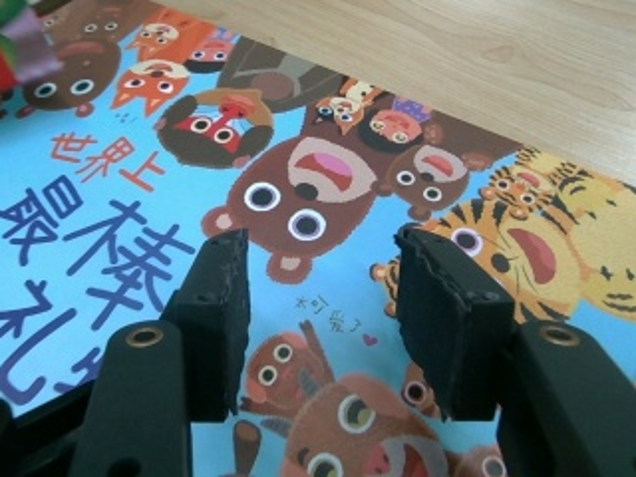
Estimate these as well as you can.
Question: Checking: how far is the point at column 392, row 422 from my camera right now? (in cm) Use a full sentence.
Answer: From the look of it, the point at column 392, row 422 is 10.2 centimetres from the camera.

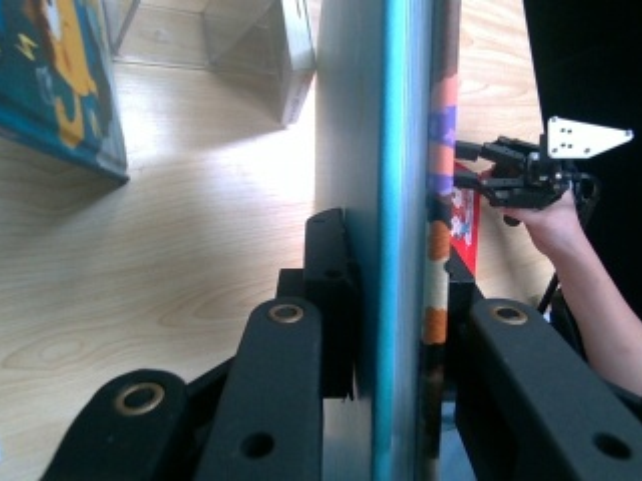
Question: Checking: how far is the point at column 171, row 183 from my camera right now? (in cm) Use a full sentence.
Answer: From the look of it, the point at column 171, row 183 is 34.6 centimetres from the camera.

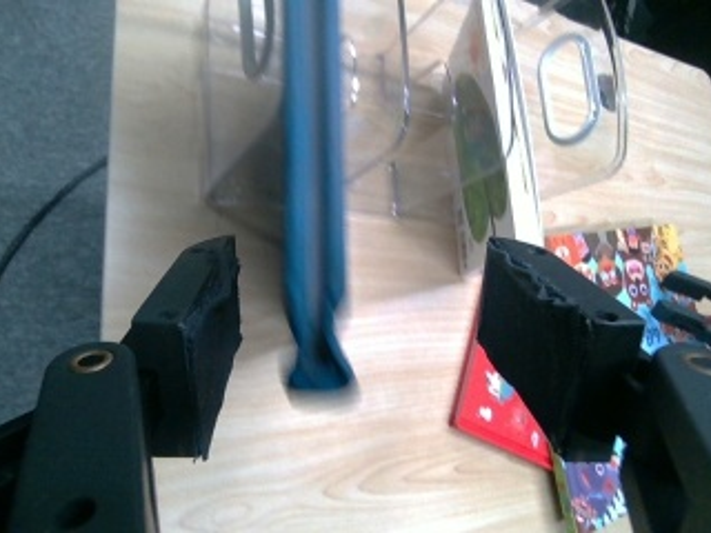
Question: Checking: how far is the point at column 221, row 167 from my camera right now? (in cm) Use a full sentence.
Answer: From the look of it, the point at column 221, row 167 is 32.7 centimetres from the camera.

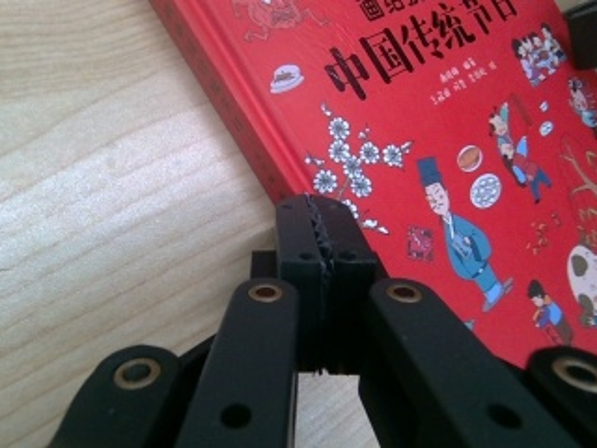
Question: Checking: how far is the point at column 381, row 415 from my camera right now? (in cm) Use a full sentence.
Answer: From the look of it, the point at column 381, row 415 is 6.7 centimetres from the camera.

